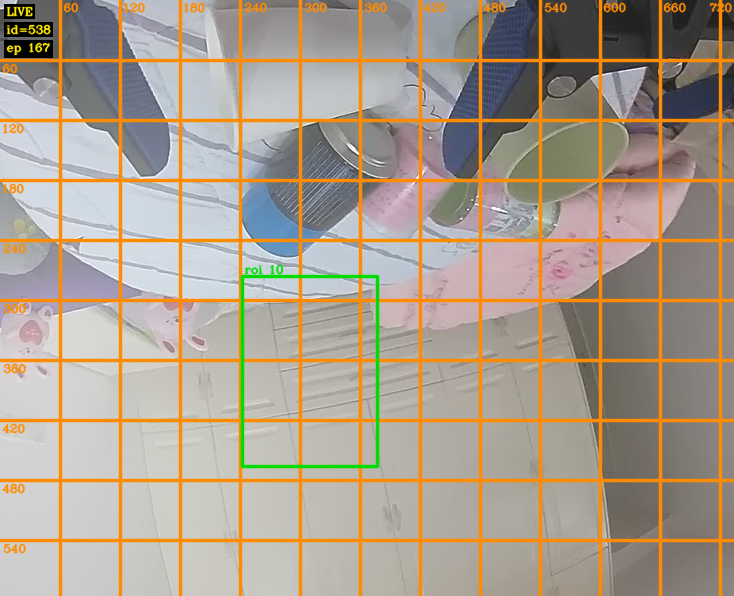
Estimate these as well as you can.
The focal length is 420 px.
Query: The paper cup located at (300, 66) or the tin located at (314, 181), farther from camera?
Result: the tin
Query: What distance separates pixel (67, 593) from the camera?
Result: 85.5cm
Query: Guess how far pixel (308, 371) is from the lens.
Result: 201.1cm
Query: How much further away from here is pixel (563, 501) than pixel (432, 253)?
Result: 132.9cm
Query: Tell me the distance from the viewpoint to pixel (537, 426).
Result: 197.6cm
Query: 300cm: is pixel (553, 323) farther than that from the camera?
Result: no
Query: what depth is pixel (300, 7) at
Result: 15.8cm
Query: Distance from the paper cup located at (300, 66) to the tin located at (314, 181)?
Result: 9.3cm
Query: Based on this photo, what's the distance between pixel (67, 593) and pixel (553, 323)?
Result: 253.1cm
